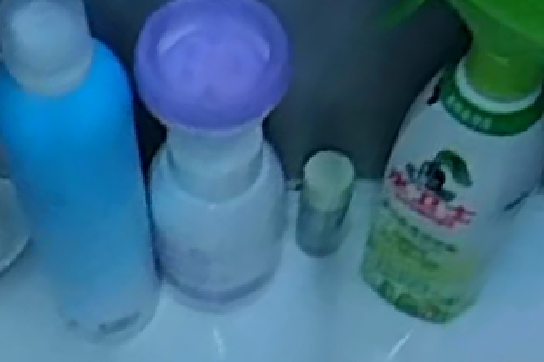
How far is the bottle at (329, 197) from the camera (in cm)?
58.6
